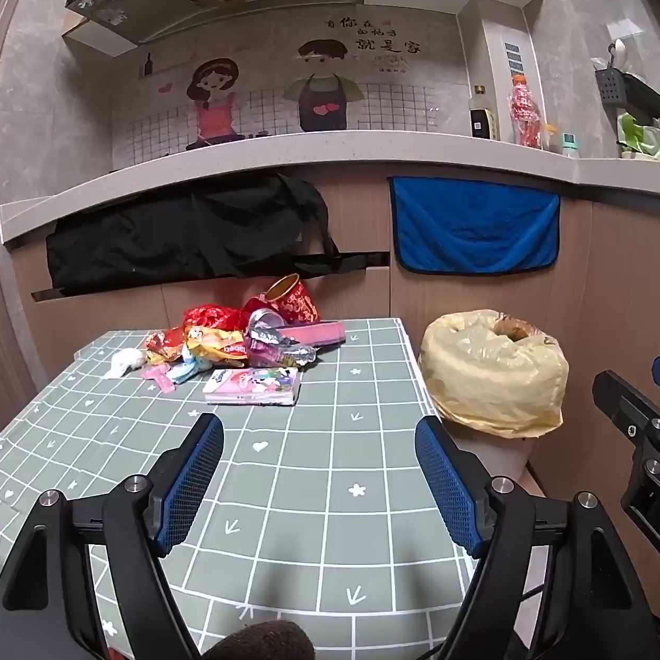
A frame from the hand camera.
Point to a white wad, then give the depth in centimetres. Answer in JSON.

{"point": [125, 361], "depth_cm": 45.7}

Locate the blue towel and estimate the distance from the camera (centimetres). Answer in JSON.

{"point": [475, 224], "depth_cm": 50.6}

Work out how far the yellow bag seen at (491, 371) is from the camera's viewpoint. Report lengths in centimetres. Answer in JSON.

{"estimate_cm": 38.7}

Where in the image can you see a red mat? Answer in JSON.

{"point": null}

